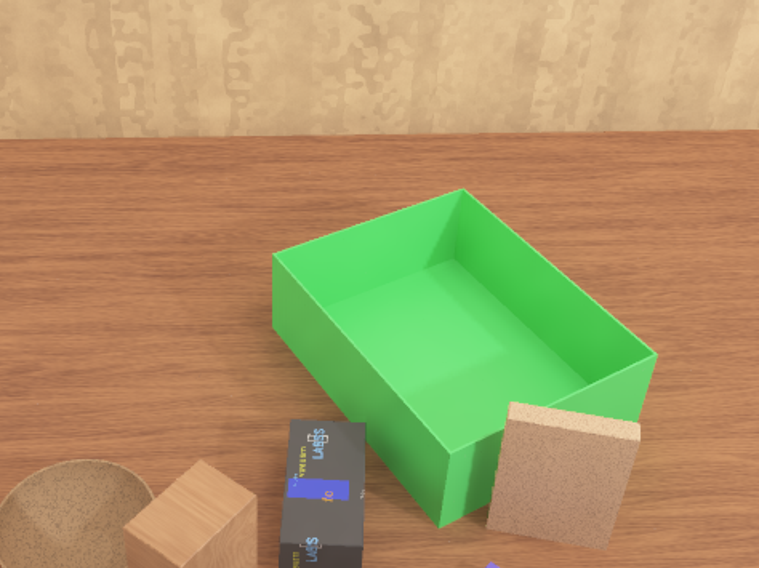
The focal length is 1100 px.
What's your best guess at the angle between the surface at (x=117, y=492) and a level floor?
51°
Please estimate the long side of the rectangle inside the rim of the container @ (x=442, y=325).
11.3 in
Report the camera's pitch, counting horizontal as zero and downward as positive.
40°
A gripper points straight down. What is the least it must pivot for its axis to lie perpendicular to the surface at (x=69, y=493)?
46°
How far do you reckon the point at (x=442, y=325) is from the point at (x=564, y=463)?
11.5 in
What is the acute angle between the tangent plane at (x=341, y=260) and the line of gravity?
0°
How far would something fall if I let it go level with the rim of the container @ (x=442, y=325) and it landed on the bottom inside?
3.7 in
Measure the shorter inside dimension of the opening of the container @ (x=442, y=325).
9.0 in
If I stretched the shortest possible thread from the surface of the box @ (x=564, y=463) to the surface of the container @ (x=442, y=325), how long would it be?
0.3 in
